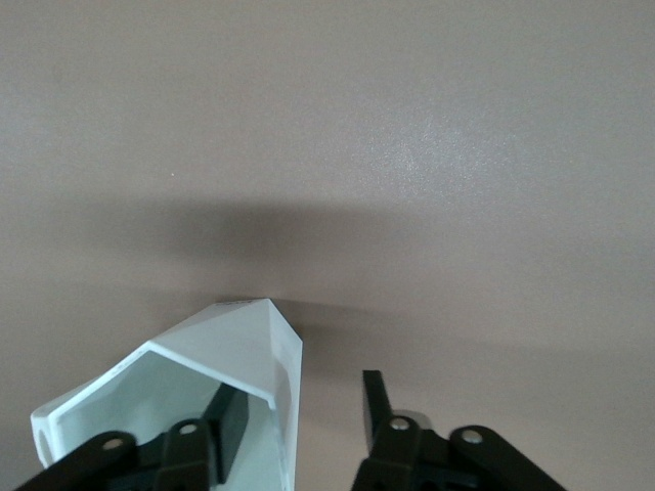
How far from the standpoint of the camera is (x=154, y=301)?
0.751 feet

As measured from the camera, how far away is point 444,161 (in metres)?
0.208

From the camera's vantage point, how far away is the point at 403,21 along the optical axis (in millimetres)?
199

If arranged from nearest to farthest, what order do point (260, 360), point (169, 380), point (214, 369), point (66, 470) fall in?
point (66, 470) → point (214, 369) → point (260, 360) → point (169, 380)

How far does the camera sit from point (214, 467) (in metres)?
0.112

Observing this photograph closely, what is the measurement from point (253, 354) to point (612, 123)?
208 millimetres

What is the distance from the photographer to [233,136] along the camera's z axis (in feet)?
0.699

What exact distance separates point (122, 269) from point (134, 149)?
6.9 centimetres

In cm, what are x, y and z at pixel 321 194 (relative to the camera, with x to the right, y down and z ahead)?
(-0.4, -2.8, 21.4)

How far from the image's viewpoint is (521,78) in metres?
0.199

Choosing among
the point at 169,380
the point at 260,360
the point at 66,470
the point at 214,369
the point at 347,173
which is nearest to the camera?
the point at 66,470

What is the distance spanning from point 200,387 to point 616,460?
23.7cm

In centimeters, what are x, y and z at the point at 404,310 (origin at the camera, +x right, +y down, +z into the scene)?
(4.1, 3.5, 22.0)

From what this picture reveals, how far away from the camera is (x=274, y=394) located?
5.29 inches

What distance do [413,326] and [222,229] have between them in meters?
0.120

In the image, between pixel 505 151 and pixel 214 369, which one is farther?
pixel 505 151

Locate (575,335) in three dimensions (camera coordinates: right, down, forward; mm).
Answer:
(135, 48, 215)

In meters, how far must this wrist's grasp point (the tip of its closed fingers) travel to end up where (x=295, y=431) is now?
0.040

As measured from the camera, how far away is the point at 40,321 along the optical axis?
0.772 feet

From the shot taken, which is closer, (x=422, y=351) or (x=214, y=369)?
(x=214, y=369)

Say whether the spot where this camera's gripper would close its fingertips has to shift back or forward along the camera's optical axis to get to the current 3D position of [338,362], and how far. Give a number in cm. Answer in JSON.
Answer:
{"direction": "forward", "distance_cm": 6.3}

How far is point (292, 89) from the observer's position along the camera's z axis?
0.682 ft

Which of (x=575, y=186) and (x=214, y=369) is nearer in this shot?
(x=214, y=369)

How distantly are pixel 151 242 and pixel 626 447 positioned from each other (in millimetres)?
293

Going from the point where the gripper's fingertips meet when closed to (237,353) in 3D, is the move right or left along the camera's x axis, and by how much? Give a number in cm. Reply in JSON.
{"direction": "left", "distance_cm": 2.4}

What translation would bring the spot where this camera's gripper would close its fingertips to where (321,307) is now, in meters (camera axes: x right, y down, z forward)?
(0.006, -0.026, 0.059)

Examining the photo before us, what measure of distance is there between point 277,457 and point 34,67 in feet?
0.780
